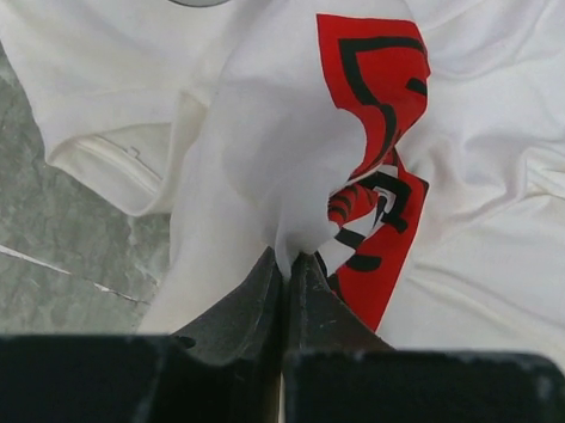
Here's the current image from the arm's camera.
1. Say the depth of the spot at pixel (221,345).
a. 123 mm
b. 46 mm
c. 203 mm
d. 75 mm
d
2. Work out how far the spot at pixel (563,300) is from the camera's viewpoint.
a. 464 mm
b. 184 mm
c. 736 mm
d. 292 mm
d
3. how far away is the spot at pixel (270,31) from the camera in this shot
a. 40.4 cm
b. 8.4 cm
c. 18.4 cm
c
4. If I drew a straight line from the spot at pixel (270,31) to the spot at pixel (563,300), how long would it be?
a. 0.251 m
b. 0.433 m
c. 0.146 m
a
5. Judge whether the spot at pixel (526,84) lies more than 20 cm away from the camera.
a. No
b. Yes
b
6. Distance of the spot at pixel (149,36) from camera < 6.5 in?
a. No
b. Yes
a
